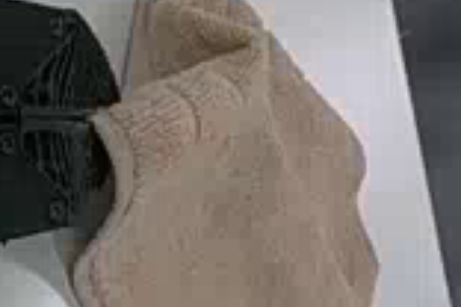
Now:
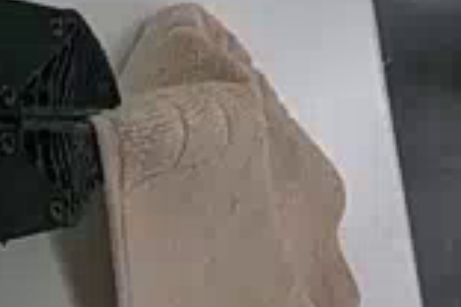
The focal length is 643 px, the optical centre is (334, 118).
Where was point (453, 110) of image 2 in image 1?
out of view
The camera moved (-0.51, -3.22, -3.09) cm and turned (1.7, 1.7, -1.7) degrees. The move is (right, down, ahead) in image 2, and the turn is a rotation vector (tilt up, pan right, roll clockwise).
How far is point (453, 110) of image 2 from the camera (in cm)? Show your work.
Same point in image 1: out of view, so can't triangulate
Depth by eye: about 476.6 cm
